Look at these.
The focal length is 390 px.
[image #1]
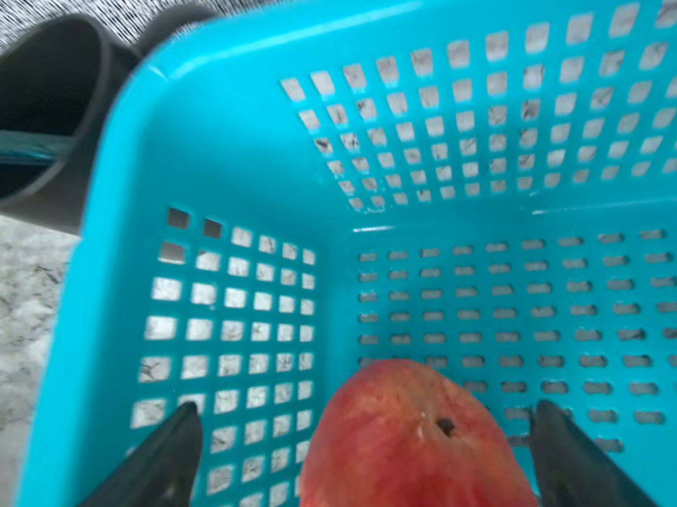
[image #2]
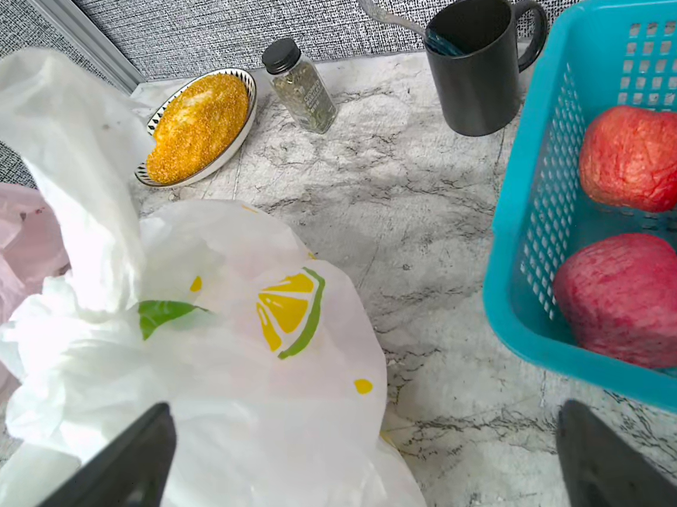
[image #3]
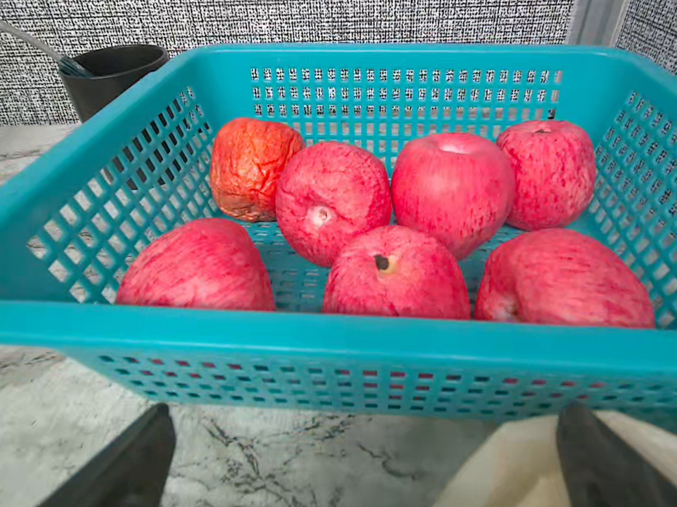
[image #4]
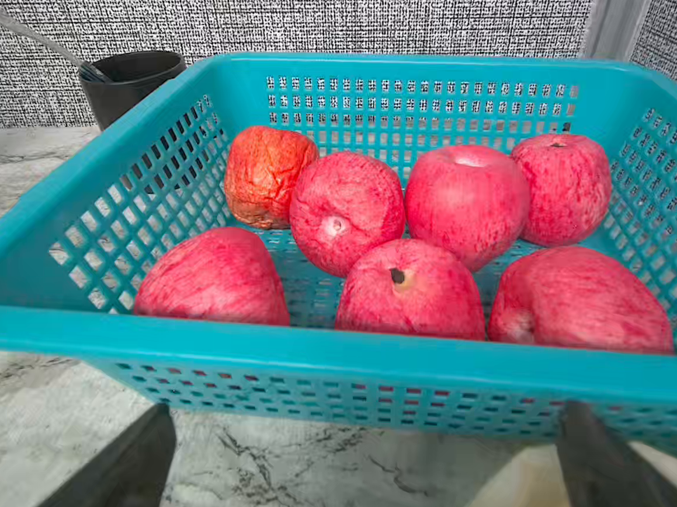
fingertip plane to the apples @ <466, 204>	14.5 cm
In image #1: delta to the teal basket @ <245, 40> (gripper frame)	left by 3.6 cm, up by 7.7 cm, forward by 5.8 cm
